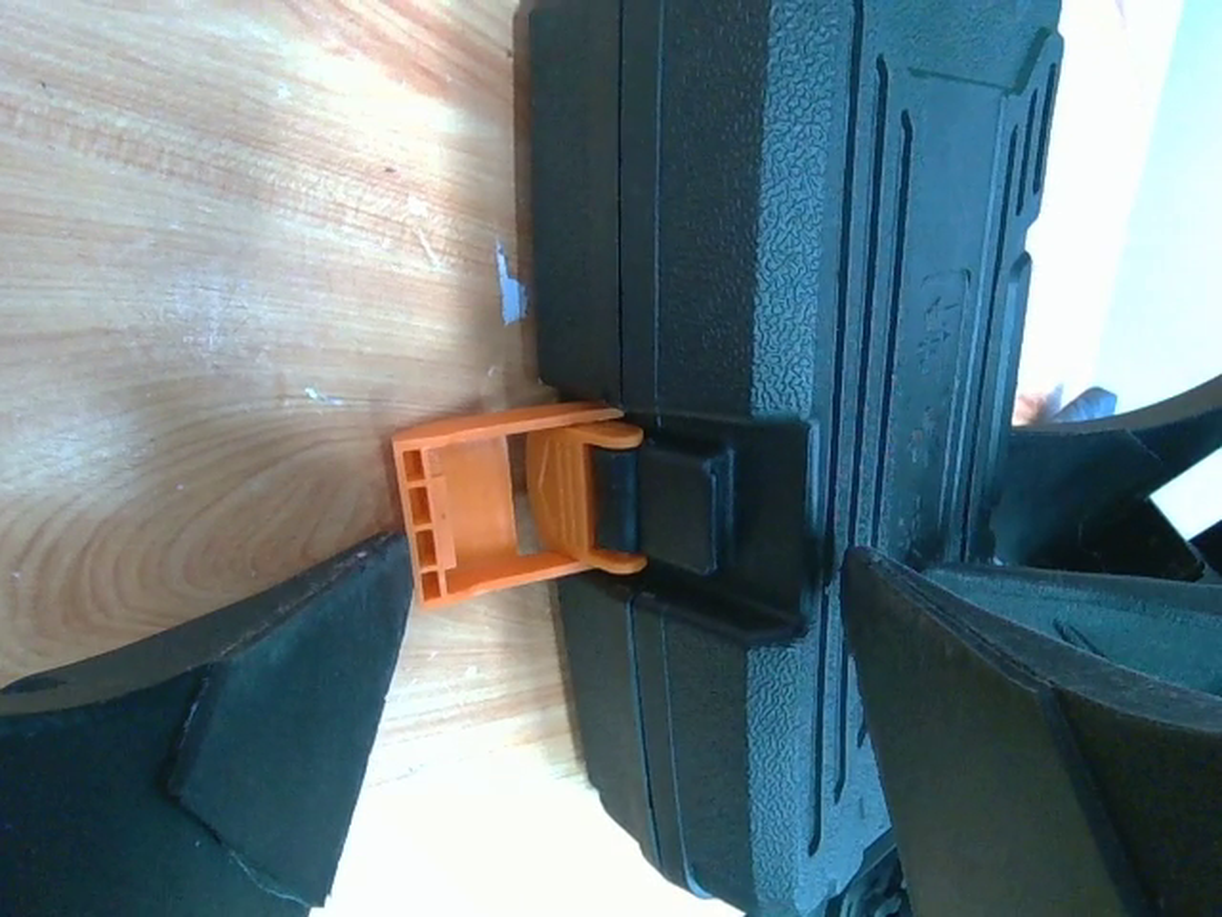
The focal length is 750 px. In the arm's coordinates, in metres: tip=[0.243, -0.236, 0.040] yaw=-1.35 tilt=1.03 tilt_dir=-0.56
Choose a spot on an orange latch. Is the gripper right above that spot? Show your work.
Orange latch: pixel (451, 463)
Where the gripper would land: (586, 547)
Error right in the picture ~ -0.020 m
Error up in the picture ~ 0.018 m
Picture right, in the arm's axes = (cos(yaw), sin(yaw)) = (cos(-1.35), sin(-1.35)) = (0.219, -0.976)
Picture up, in the arm's axes = (-sin(yaw), cos(yaw)) = (0.976, 0.219)
Move = error right * picture right + error up * picture up = -0.020 * (0.219, -0.976) + 0.018 * (0.976, 0.219) = (0.013, 0.023) m
Target = tip + move = (0.243, -0.236) + (0.013, 0.023) = (0.256, -0.213) m
Distance to move = sqrt(0.013**2 + 0.023**2) = 0.026 m
Lined up (within 0.02 m)? 0.026 >= 0.02, so no
